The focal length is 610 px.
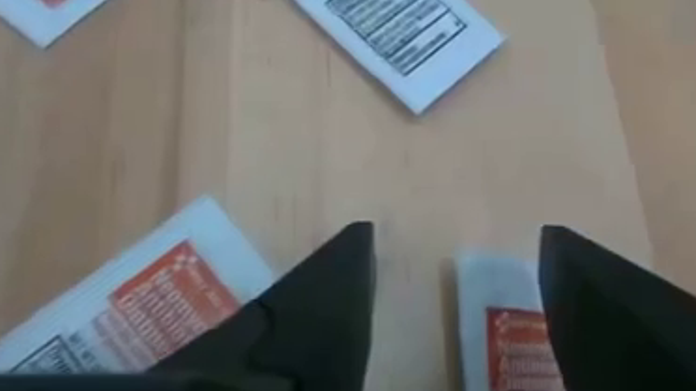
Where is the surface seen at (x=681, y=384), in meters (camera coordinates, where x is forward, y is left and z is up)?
(0.063, -0.035, -0.020)

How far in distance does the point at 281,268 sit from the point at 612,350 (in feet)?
0.184

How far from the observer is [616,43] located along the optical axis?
0.144 m

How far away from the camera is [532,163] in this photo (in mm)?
127

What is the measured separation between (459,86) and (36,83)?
0.082 meters

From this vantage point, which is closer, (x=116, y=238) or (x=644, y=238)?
(x=116, y=238)

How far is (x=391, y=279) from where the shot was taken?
0.113 m

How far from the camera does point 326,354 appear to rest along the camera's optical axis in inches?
2.98

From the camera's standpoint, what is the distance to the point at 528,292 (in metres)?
0.118

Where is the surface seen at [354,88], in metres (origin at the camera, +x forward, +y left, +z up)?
(0.125, -0.002, 0.022)

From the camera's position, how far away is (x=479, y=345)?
112 mm

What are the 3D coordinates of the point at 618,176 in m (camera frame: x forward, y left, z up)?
(0.130, -0.060, 0.004)

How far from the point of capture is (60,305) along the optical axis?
0.101 m

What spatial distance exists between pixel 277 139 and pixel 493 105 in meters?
0.047

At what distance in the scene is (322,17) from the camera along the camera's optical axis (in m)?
0.128

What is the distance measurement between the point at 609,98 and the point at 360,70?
60 millimetres

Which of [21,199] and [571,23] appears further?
[571,23]

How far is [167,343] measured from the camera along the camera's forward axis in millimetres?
103

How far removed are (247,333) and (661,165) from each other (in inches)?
4.21

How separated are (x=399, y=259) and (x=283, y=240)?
0.022 metres

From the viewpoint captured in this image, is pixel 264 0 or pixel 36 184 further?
pixel 264 0
